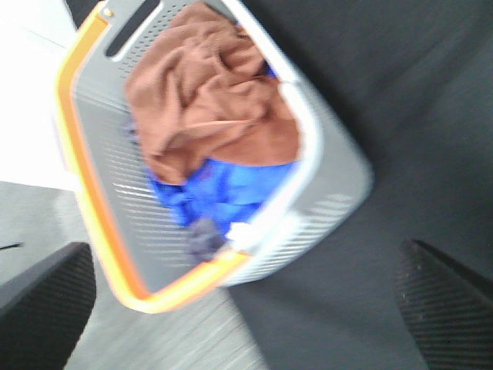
### State whether the brown towel near (209, 100) appears left or right of the gripper.
Aligning the TCP with the brown towel near (209, 100) requires a shift to the left.

### how much further does the gripper need to advance to be level with the brown towel near (209, 100)
The approach-axis offset between the TCP and the brown towel near (209, 100) is 0.400 m.

